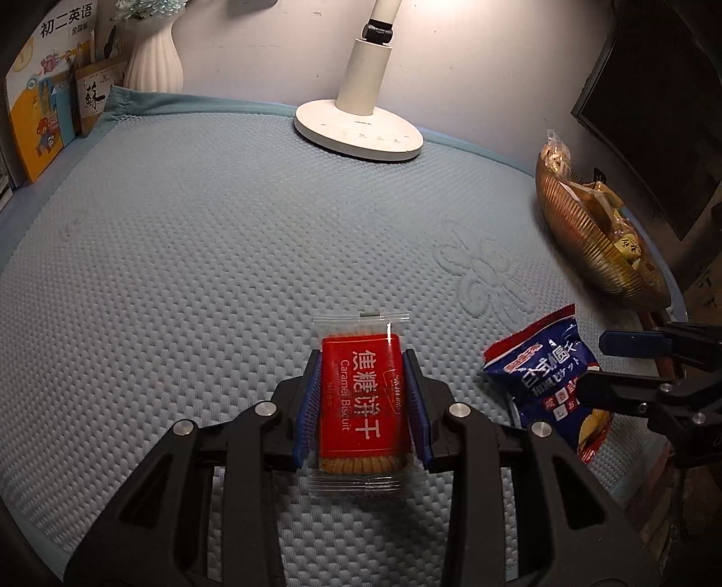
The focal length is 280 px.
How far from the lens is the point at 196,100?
254 millimetres

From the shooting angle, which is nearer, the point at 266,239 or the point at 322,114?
the point at 266,239

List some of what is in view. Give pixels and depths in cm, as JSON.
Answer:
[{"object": "red caramel biscuit pack", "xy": [361, 401], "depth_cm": 10.0}, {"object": "table", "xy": [203, 252], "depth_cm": 15.1}]

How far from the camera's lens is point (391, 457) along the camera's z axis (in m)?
0.09

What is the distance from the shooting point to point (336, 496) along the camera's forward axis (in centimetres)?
9.2

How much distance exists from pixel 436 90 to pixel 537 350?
1.318ft

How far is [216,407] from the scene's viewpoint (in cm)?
10.6

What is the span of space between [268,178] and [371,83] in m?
0.19

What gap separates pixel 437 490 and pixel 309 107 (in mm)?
376

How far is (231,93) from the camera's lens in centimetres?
30.9

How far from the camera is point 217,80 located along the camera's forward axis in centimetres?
28.5

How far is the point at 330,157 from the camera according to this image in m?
0.24

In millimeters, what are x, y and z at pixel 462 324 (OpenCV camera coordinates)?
(65, 23, 169)

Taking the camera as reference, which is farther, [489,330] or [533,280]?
[533,280]

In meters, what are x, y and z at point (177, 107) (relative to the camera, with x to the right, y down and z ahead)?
(-0.238, -0.236, 0.244)

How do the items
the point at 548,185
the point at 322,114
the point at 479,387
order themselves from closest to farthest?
the point at 479,387, the point at 548,185, the point at 322,114

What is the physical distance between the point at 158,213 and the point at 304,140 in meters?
0.17

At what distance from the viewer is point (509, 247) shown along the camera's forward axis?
0.770 feet
